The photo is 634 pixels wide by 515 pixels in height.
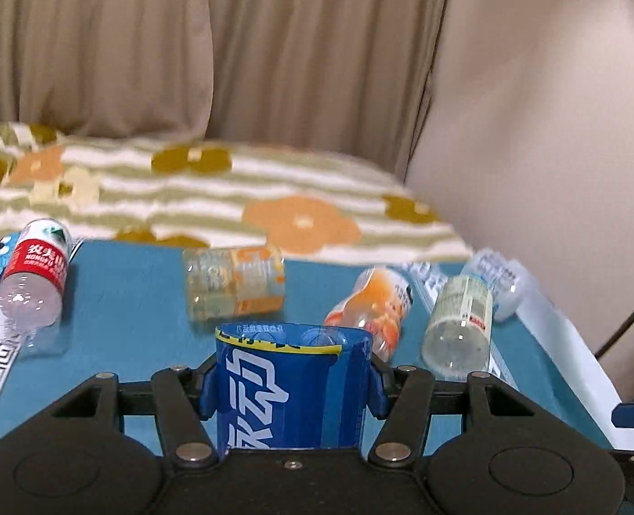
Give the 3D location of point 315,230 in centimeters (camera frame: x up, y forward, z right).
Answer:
(6.5, 81.2, -0.4)

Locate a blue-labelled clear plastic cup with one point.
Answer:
(291,385)

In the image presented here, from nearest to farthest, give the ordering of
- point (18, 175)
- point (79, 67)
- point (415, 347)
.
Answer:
point (415, 347), point (18, 175), point (79, 67)

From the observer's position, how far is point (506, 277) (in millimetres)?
341

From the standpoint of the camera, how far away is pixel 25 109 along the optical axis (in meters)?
1.01

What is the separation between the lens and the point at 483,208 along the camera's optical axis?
96.2 centimetres

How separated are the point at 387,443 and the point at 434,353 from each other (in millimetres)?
223

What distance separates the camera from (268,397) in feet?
0.33

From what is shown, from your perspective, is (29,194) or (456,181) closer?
(29,194)

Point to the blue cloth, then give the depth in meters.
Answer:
[129,308], 0.263 meters

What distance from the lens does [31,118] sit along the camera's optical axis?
104.9 cm

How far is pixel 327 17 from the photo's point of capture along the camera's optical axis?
1.09 meters

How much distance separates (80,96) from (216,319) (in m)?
1.48

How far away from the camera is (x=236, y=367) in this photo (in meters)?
0.11

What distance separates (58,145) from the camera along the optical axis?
94.2cm

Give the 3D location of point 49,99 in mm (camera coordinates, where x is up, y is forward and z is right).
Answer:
(751, 1039, -1187)

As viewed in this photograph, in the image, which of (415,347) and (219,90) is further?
(219,90)

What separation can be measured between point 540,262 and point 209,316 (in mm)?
844

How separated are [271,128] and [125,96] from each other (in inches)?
25.50
